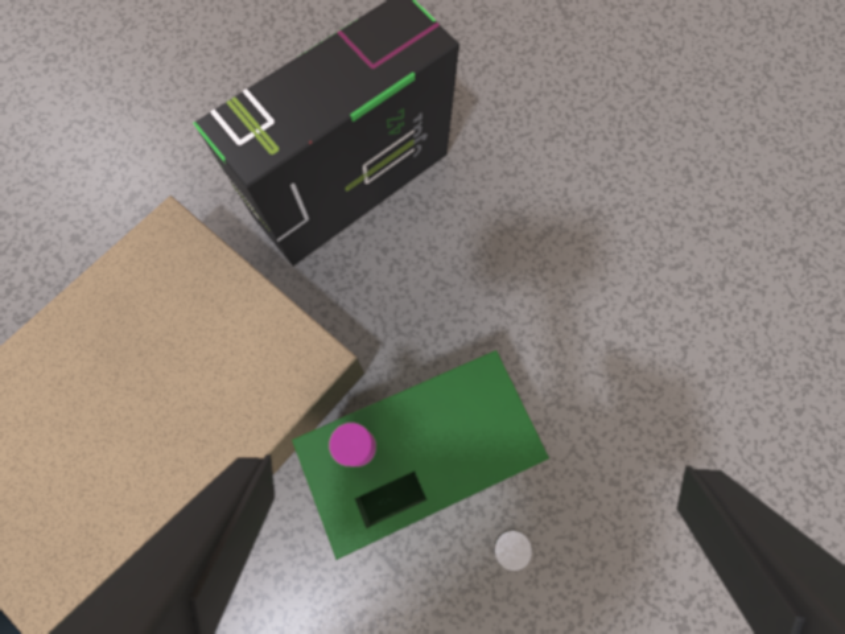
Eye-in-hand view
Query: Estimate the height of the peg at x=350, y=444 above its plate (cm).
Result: 2.5 centimeters
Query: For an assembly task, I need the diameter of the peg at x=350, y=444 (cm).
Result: 1.4 centimeters
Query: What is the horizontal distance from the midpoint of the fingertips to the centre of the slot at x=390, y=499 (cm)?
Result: 2.4 centimeters
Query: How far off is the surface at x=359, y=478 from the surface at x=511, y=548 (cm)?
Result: 10.1 centimeters
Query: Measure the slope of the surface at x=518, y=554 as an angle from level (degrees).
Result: 0°
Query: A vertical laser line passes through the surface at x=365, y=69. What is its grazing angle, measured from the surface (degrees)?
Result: 90°
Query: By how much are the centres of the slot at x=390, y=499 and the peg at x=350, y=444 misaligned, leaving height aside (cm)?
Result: 2.3 centimeters
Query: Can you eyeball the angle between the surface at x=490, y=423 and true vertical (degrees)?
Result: 90°
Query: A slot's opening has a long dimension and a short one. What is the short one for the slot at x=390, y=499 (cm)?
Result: 1.2 centimeters
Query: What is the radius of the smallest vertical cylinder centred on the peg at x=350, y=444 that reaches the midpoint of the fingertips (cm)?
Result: 3.7 centimeters
